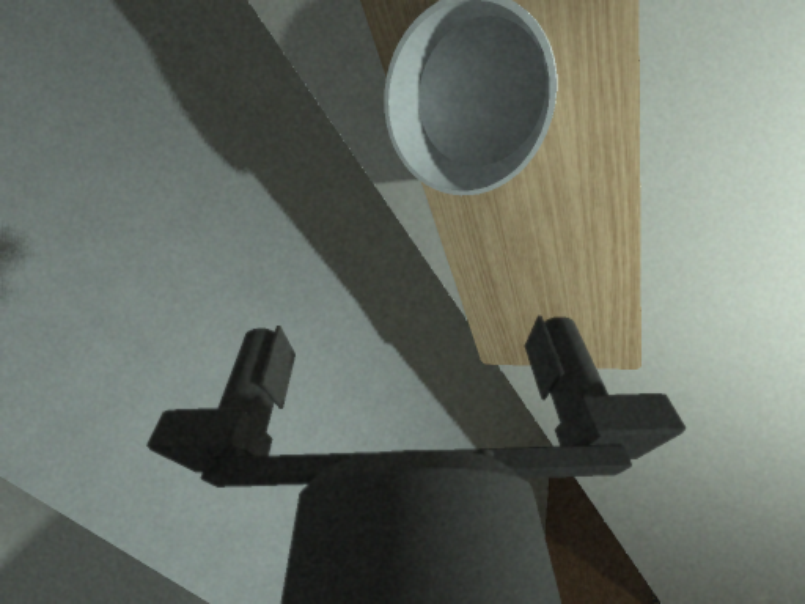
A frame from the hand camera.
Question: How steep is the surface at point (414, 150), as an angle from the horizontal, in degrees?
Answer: Approx. 86 degrees.

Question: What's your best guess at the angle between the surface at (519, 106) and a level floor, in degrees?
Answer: Approx. 0 degrees.

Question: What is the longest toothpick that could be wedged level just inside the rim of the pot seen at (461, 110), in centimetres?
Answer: Approx. 13.5 cm.

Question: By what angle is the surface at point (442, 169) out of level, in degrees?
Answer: Approx. 82 degrees.

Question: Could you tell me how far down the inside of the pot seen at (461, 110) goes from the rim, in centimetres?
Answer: Approx. 5.9 cm.

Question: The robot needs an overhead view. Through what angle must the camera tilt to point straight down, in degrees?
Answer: Approx. 45 degrees.

